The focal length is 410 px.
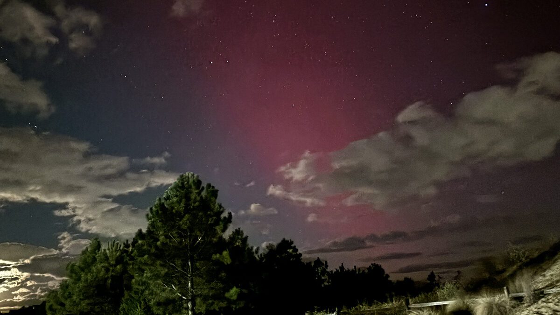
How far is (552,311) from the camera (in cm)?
1063

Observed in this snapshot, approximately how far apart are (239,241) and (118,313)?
14102 mm

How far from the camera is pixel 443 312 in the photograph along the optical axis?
14469 millimetres

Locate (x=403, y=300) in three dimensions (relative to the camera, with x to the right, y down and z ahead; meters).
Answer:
(5.17, 5.97, 17.17)

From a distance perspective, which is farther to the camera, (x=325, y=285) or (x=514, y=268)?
(x=325, y=285)

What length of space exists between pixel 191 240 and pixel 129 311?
22.6ft

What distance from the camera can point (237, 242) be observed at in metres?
29.8

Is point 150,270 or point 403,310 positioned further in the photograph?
point 150,270

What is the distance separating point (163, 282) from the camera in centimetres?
2533

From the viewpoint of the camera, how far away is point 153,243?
1019 inches

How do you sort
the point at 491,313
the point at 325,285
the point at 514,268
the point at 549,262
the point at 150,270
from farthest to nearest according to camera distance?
the point at 325,285 → the point at 150,270 → the point at 514,268 → the point at 549,262 → the point at 491,313

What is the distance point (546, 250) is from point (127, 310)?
2512cm

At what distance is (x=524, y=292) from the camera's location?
12656 mm

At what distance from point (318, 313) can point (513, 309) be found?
10644mm

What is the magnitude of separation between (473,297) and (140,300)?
2114 centimetres

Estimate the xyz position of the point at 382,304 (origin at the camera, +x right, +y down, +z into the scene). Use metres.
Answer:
(4.93, 7.05, 19.81)

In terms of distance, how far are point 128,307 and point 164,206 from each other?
7.89 metres

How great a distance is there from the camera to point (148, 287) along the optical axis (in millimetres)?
26109

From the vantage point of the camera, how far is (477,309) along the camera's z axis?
13.2m

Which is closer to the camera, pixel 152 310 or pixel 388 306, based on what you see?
pixel 388 306

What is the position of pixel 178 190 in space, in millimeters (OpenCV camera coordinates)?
(-6646, 2169, 26969)

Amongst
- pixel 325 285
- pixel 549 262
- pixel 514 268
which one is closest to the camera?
pixel 549 262

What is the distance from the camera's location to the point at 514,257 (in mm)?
19469
